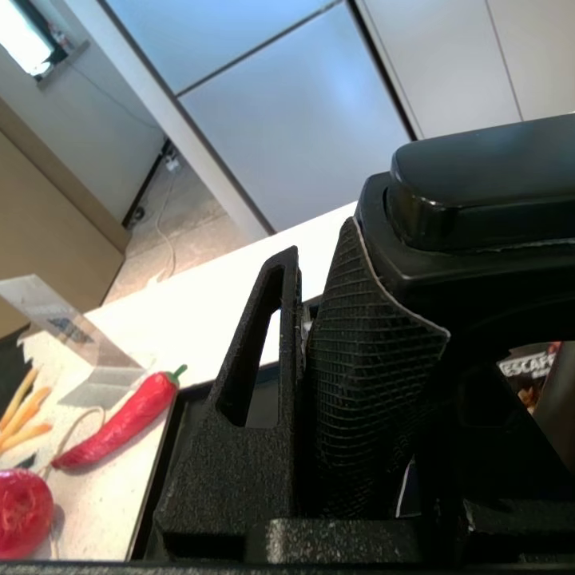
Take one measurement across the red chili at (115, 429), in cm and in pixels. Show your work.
True span ≈ 13.8 cm
Edges: (71, 470), (172, 380)
Apparent span = √((172 − 71)² + (470 − 380)²) = 135 px
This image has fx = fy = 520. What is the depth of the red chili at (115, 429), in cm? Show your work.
Distance from the camera = focal length × true span ÷ apparent span = 520 × 13.8 ÷ 135 = 53.2 cm
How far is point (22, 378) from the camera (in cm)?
71.5
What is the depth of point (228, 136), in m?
1.791
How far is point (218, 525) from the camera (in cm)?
6.8
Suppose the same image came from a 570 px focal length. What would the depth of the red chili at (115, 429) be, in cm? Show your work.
Distance from the camera = focal length × true span ÷ apparent span = 570 × 13.8 ÷ 135 = 58.3 cm
